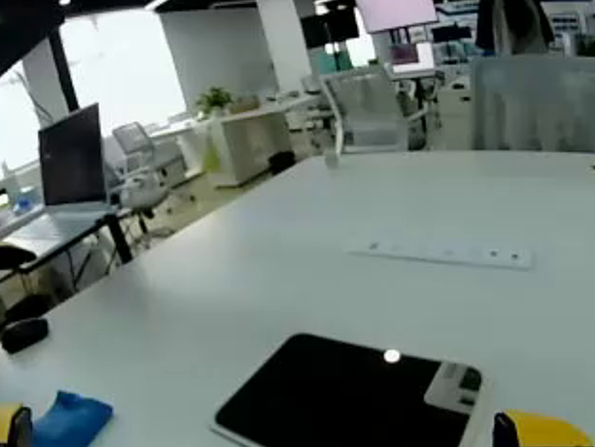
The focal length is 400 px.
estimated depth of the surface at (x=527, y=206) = 65.6 centimeters
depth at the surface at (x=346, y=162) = 119.4 centimeters
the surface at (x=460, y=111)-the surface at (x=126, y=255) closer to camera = the surface at (x=126, y=255)
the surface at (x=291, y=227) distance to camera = 80.8 centimeters
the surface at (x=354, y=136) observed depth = 234.1 centimeters
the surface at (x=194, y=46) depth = 534.7 centimeters
